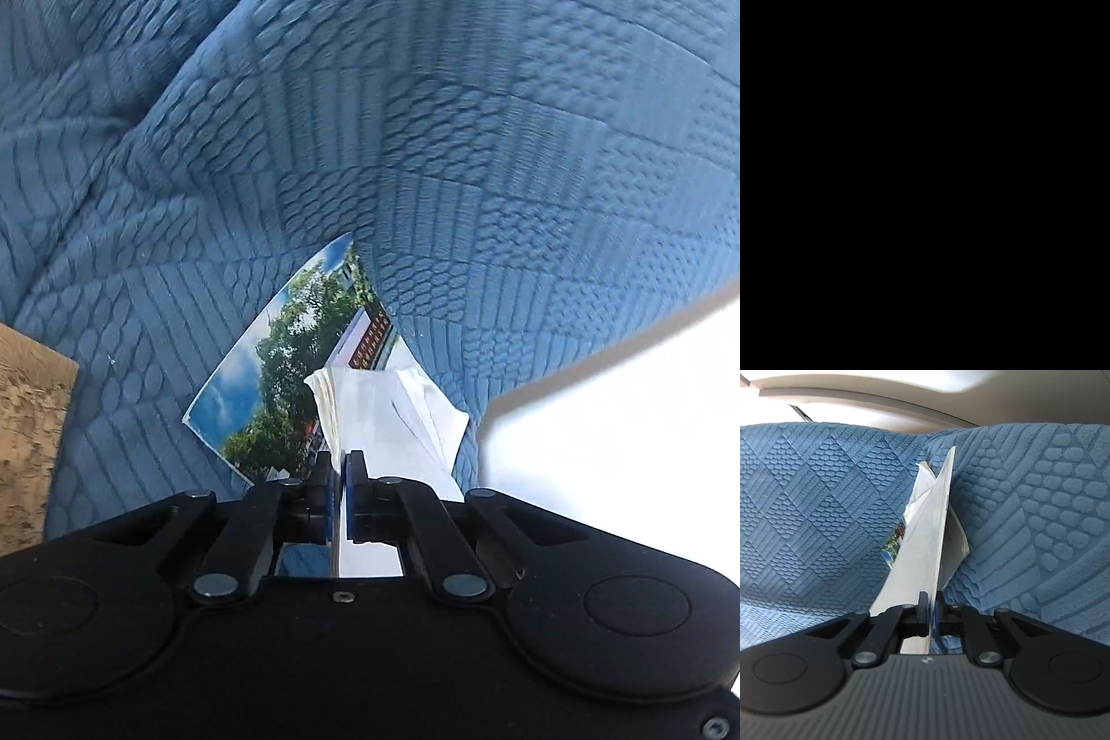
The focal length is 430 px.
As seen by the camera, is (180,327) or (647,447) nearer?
(180,327)

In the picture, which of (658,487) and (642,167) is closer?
(642,167)

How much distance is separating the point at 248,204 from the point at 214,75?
0.270 ft

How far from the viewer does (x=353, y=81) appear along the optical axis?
0.542ft

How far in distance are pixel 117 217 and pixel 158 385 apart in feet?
0.28

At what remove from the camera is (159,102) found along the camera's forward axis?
159 millimetres

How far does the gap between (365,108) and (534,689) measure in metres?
0.22

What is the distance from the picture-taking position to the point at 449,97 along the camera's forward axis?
0.18 metres

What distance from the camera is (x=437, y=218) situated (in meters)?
0.25

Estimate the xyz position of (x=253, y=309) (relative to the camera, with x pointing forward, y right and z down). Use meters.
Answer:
(0.223, -0.063, -0.033)

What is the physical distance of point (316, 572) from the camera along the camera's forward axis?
0.612 ft

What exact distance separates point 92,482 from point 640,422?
454 mm

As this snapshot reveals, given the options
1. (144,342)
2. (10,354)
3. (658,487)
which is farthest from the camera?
(658,487)

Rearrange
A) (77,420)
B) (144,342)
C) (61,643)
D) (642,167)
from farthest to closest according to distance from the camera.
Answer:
(642,167) > (144,342) > (77,420) > (61,643)

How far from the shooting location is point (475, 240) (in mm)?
257

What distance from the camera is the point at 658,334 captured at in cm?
38.7

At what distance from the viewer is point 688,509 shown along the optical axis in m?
0.31

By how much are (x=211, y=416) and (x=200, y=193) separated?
4.71 inches

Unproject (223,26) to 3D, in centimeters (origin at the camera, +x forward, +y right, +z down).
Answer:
(13.4, -6.2, -15.2)

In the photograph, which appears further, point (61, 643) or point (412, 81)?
point (412, 81)

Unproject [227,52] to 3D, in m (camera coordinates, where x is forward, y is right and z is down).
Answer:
(0.140, -0.060, -0.139)

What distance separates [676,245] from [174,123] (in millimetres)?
332

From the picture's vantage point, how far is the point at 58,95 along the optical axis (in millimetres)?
135
